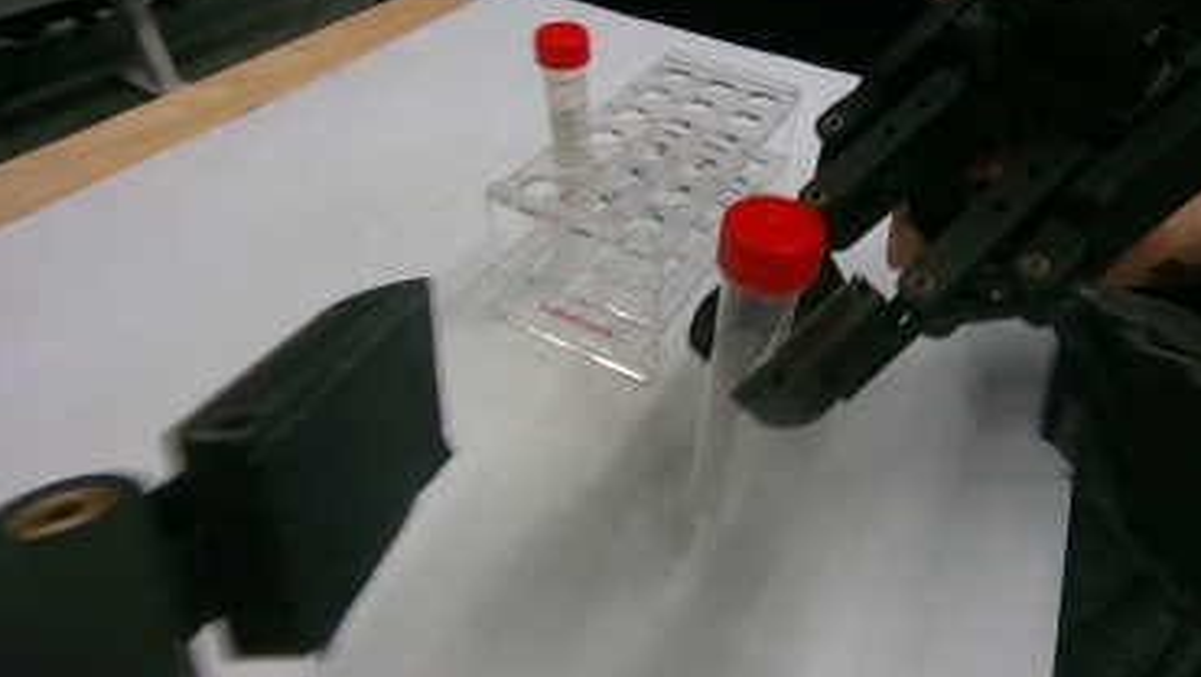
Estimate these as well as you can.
[request] How far back from the lens is the red cap @ (769, 226), in cm? Digits only.
[reply] 14.1
[request] Can I get the width of the red cap @ (769, 226), in cm? Digits only.
[reply] 2.1
